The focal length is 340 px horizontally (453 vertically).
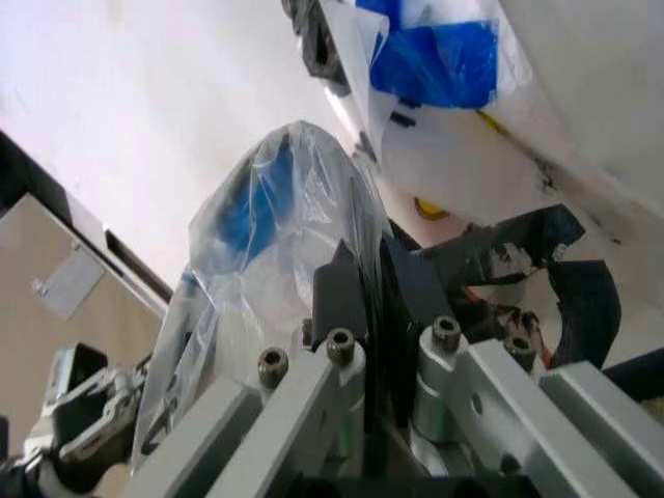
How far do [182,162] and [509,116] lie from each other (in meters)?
0.585

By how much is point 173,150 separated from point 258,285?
574 mm

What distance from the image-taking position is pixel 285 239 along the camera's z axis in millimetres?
164

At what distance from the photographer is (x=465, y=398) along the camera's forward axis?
0.080 metres

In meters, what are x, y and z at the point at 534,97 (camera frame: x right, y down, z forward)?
(0.146, -0.083, 0.239)

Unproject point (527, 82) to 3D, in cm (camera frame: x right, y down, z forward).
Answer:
(14.0, -9.1, 23.8)

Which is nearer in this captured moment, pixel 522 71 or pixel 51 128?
pixel 522 71

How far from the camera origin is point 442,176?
29.2cm

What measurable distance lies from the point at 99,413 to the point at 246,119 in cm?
35.9

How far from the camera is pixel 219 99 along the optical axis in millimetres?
528

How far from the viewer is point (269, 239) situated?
17.0cm

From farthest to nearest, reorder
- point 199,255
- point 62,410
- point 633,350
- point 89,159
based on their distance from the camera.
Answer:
point 89,159 → point 633,350 → point 62,410 → point 199,255

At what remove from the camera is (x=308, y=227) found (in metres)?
0.156

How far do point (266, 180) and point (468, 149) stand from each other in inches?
8.21

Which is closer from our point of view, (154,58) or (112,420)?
(112,420)

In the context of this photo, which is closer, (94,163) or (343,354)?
(343,354)

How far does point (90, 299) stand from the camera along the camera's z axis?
198.7cm

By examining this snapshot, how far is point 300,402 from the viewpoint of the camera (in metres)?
0.068

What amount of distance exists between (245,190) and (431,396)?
12.9 cm

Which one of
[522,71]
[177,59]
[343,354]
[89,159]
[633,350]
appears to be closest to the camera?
[343,354]

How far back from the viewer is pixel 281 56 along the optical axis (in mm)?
440

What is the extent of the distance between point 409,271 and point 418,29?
228 millimetres

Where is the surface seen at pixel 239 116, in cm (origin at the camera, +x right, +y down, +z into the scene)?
(-14.5, -15.9, 52.7)
